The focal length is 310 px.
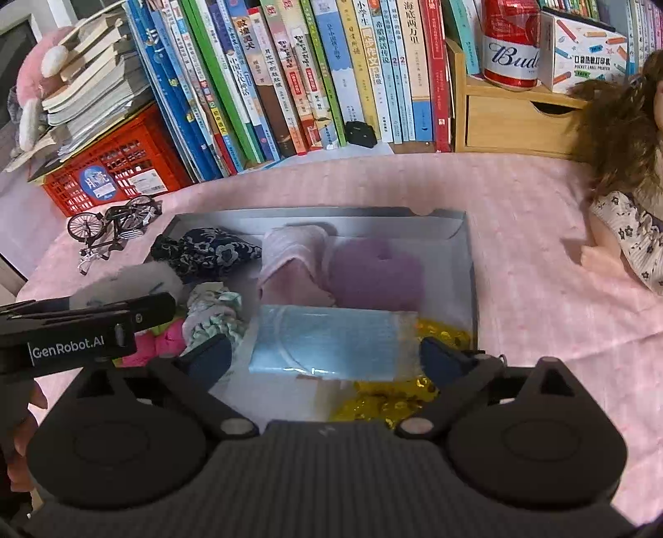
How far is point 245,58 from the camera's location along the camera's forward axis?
0.292m

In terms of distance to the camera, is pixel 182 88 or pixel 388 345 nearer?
pixel 388 345

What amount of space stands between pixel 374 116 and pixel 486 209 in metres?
0.189

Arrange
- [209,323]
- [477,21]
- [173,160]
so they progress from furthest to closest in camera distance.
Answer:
[173,160] → [477,21] → [209,323]

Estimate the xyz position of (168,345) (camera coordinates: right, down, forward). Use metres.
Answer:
(-0.114, 0.058, 0.196)

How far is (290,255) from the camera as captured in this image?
19.4cm

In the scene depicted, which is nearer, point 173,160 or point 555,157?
point 555,157

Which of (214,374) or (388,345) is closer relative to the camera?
(214,374)

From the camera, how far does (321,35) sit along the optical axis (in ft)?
0.917

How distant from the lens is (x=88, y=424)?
1.79 inches

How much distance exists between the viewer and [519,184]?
0.898 feet

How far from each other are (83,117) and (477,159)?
1.698 ft

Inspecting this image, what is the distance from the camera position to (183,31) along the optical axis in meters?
0.244

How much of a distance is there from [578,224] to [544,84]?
0.163 metres

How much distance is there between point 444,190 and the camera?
29.2 centimetres

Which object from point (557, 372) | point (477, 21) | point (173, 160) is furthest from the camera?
point (173, 160)

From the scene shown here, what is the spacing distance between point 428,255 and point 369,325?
97mm

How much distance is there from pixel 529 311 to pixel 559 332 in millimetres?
30

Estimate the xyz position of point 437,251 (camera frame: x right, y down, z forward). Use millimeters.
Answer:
(84, -10, 226)

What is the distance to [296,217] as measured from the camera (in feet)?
0.902

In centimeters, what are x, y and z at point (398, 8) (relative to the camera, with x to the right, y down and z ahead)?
(7.4, -27.0, 23.6)

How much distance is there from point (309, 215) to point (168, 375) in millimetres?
213

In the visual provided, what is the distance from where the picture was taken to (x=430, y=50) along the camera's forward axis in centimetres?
25.6
